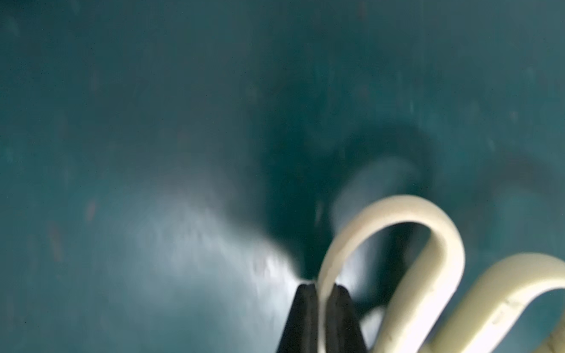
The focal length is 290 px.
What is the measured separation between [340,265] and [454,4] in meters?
0.076

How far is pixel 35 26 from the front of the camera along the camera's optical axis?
3.01 inches

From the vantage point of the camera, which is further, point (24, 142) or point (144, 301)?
point (144, 301)

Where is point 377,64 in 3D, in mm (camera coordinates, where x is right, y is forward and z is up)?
(27, 74, 29)

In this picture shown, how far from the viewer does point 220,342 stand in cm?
11.8

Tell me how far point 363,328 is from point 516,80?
95 mm

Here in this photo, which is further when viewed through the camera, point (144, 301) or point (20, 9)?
point (144, 301)

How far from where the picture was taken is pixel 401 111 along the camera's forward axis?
79 millimetres

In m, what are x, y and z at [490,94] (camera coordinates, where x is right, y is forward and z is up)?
(0.062, 0.076, 0.023)

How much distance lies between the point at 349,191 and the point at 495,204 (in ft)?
0.169

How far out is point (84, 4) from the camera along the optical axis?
0.074 meters

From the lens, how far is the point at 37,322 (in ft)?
0.380

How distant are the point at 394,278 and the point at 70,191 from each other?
10.6 cm

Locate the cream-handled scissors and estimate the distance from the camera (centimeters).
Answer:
(405, 203), 8.3 centimeters

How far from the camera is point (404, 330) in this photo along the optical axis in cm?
9.5

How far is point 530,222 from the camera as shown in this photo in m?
0.092

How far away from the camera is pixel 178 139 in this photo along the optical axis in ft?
0.284

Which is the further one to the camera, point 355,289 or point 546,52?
point 355,289
